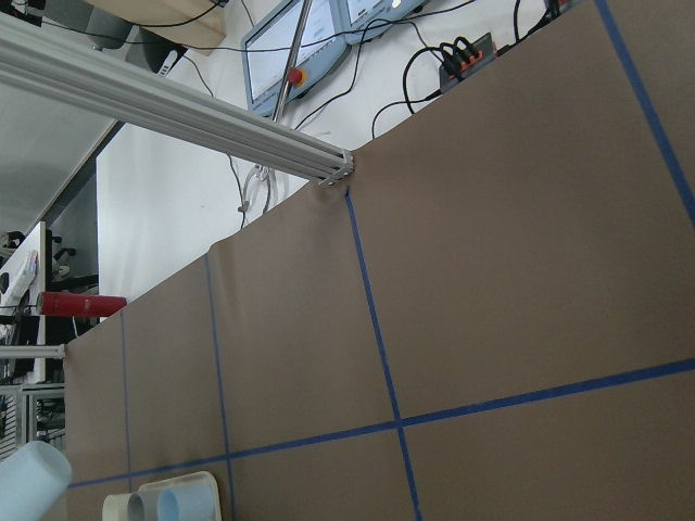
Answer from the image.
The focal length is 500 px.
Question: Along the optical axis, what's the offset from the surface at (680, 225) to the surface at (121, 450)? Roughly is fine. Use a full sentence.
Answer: Behind the surface at (680, 225), at a greater camera distance, sits the surface at (121, 450), by 718 millimeters.

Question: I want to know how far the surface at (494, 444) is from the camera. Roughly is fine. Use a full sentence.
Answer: The camera sees the surface at (494, 444) at a depth of 569 millimeters.

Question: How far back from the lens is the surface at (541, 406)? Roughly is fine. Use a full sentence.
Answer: The surface at (541, 406) lies at roughly 538 millimeters from the camera.

